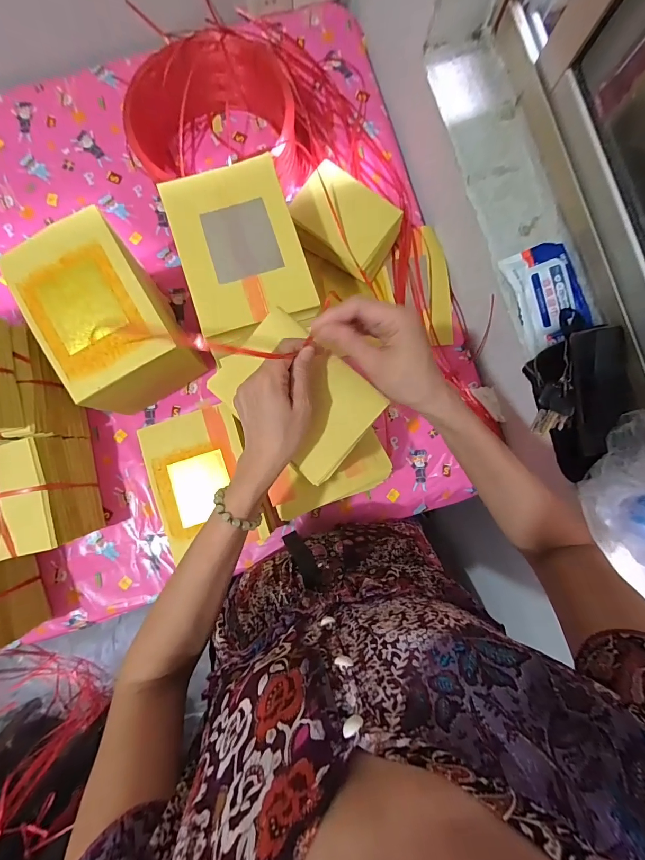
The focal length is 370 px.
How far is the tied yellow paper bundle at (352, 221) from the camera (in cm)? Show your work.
Edges: (297, 194), (388, 256)
Actual span ≈ 19.4 cm
Apparent span = √((388 - 297)² + (256 - 194)²) = 110 px
Depth = focal length × actual span / apparent span = 370 × 19.4 / 110 = 65.3 cm
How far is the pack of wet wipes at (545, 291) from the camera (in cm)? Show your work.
Edges: (522, 251), (558, 341)
Actual span ≈ 14.2 cm
Apparent span = √((558 - 522)² + (341 - 251)²) = 97 px
Depth = focal length × actual span / apparent span = 370 × 14.2 / 97 = 54.2 cm
